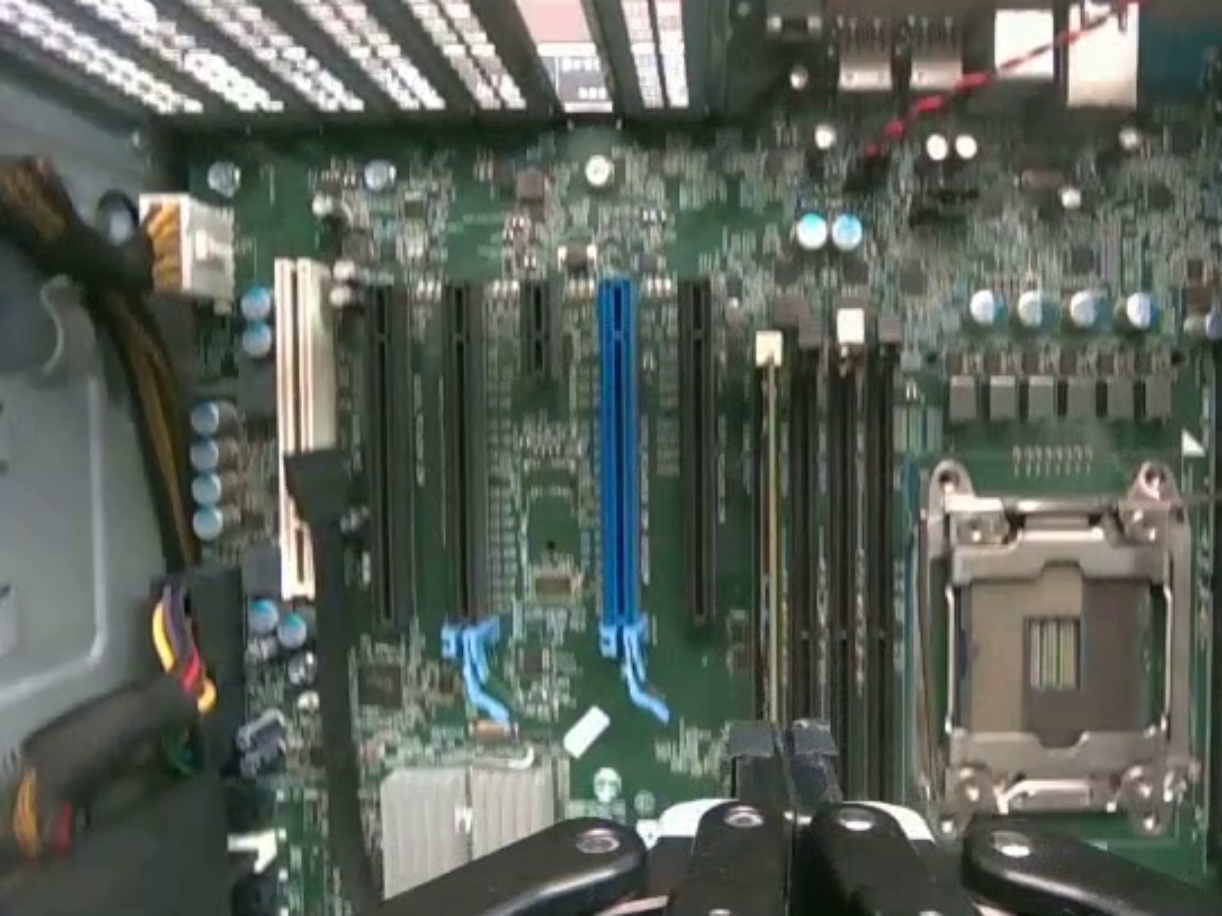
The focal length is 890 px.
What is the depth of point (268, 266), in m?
0.23
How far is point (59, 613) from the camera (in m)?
0.20
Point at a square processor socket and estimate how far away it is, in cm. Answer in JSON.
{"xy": [1058, 597], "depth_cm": 23.6}
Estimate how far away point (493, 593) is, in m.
0.24
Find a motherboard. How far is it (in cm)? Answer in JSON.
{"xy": [806, 412], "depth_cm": 23.5}
